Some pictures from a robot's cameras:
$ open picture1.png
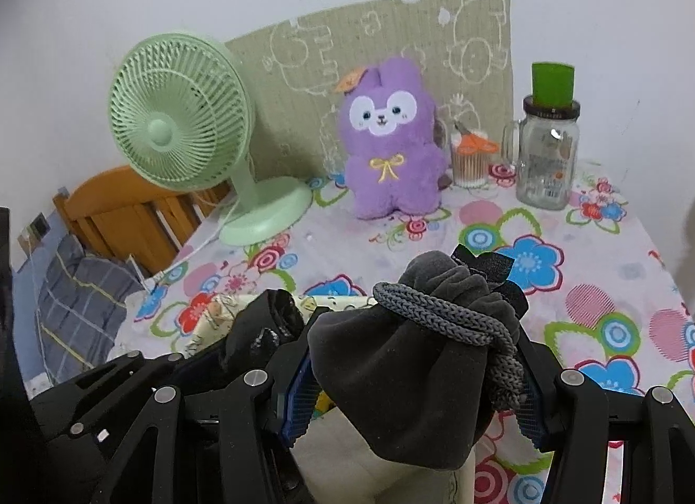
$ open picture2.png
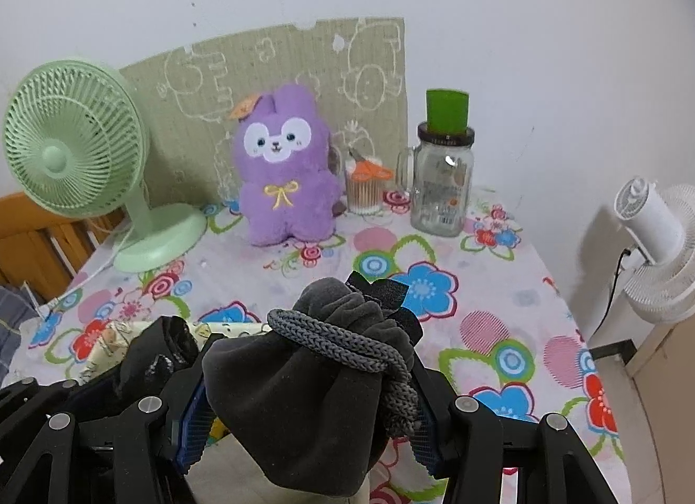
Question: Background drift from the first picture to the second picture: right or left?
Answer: left

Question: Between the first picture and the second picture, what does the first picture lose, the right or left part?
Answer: right

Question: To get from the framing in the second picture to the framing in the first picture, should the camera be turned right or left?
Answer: left

